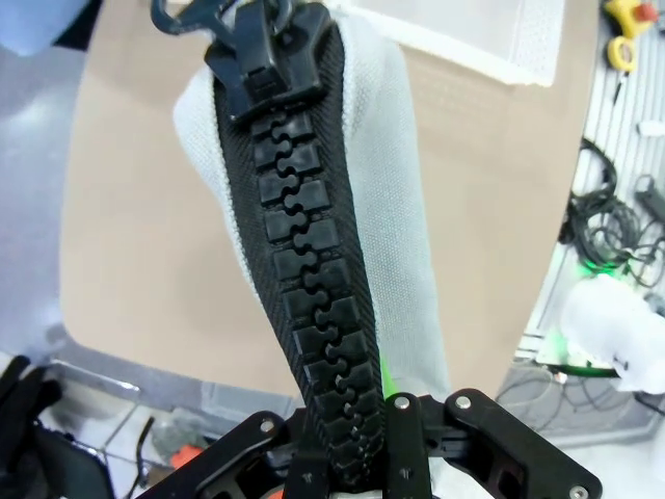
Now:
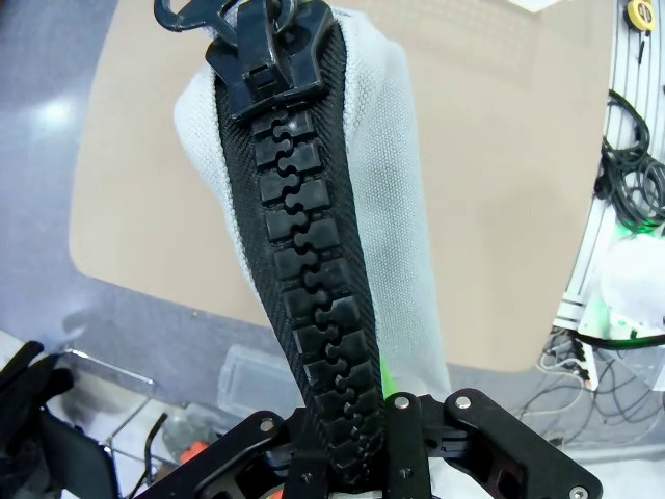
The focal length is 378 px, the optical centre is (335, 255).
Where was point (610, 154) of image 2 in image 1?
[574, 202]
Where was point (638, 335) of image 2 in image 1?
[592, 365]
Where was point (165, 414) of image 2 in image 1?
[152, 418]
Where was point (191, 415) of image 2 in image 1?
[178, 419]
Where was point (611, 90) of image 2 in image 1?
[583, 137]
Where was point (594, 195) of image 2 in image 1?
[557, 240]
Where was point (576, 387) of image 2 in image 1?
[545, 380]
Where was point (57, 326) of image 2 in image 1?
[41, 338]
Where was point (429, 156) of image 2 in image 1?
hidden
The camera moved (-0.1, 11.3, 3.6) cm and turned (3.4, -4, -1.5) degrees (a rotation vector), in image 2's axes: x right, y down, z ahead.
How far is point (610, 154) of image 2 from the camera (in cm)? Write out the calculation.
Match in image 1: (574, 202)
Lens distortion: too large to triangulate
Estimated depth ~ 47.4 cm
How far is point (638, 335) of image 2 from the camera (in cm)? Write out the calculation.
Match in image 1: (592, 365)
Lens distortion: too large to triangulate
Estimated depth ~ 47.9 cm
